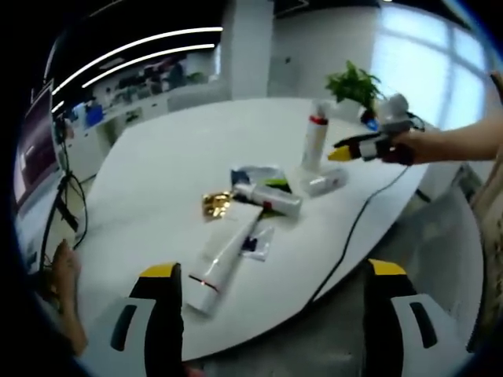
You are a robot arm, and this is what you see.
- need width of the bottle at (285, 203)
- That'd be about 0.035 m.
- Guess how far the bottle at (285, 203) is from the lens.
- It's about 0.269 m away.
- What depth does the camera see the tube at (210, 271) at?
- Depth: 0.179 m.
